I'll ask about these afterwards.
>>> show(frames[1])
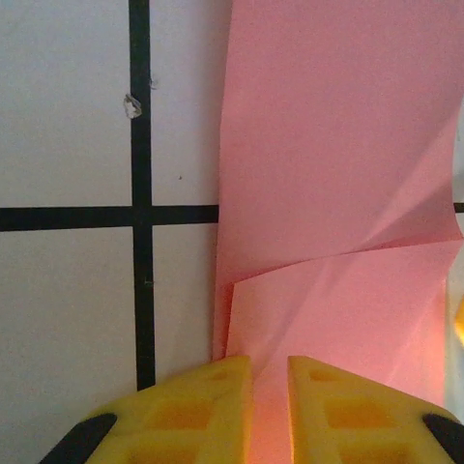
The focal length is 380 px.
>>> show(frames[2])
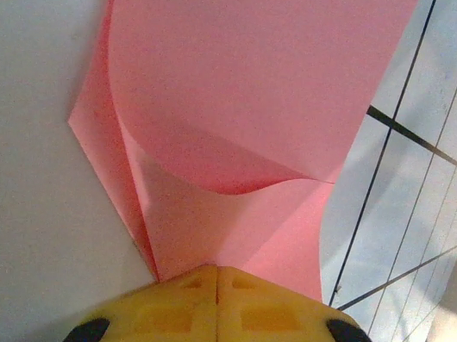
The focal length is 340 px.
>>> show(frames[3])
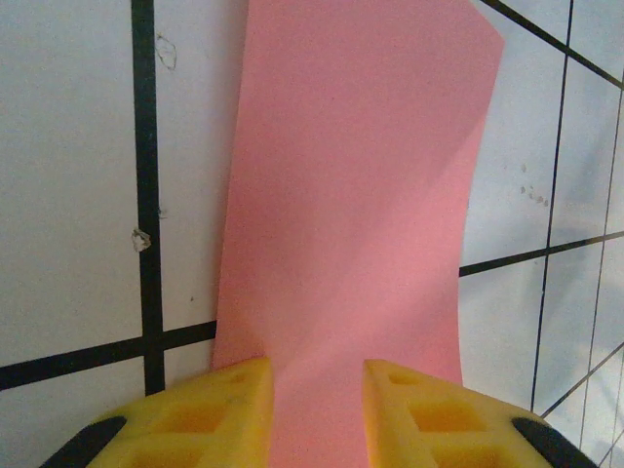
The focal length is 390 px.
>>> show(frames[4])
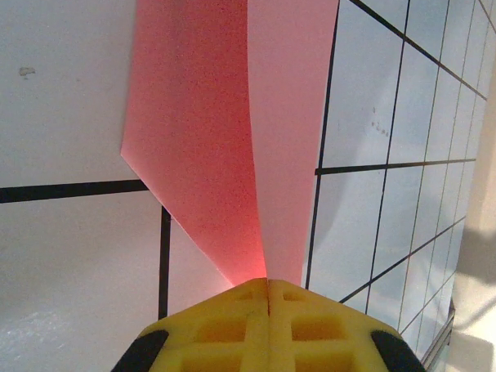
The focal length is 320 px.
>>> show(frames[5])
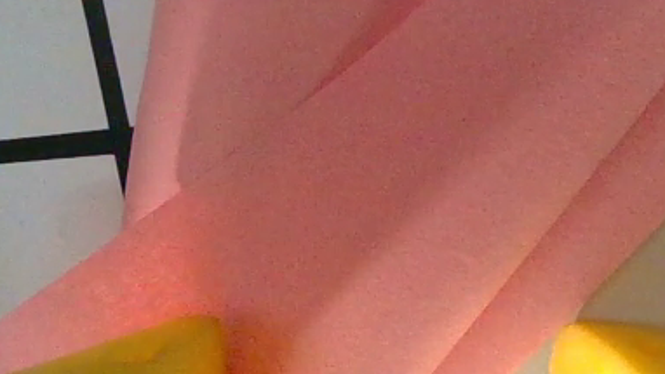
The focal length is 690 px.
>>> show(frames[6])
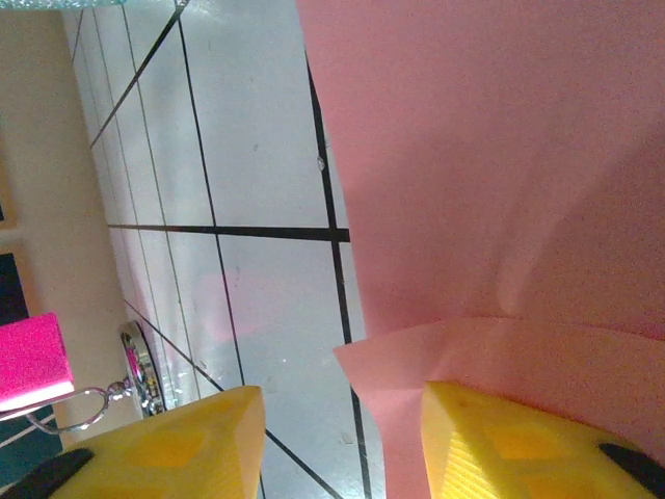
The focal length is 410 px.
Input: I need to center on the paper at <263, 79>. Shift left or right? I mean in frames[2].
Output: right
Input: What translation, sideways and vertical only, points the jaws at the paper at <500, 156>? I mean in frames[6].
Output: right 1.1 inches, then up 2.2 inches
